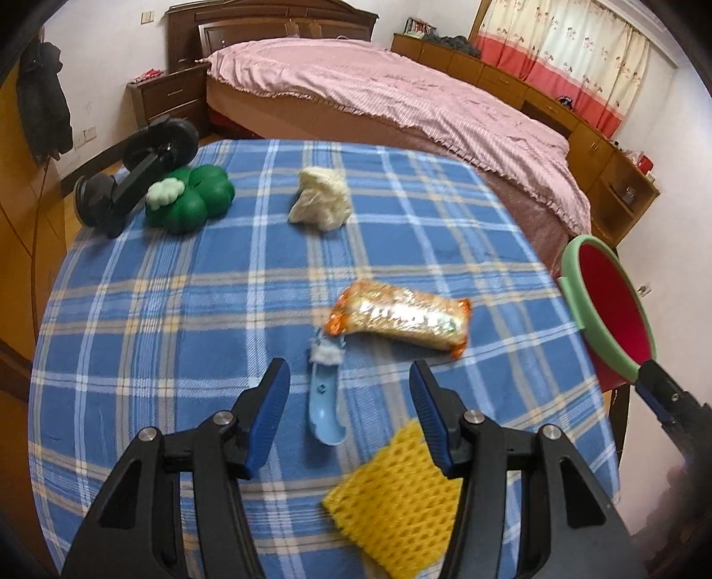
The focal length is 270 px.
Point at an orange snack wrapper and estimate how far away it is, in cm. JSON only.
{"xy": [421, 318], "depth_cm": 18.3}
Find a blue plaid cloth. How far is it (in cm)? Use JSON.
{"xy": [159, 326], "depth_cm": 16.5}
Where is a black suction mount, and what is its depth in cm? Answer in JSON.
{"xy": [164, 145], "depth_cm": 22.0}
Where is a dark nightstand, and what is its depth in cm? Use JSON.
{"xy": [176, 95], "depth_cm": 97.5}
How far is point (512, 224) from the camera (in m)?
0.318
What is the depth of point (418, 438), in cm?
14.2
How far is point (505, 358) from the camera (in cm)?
19.9
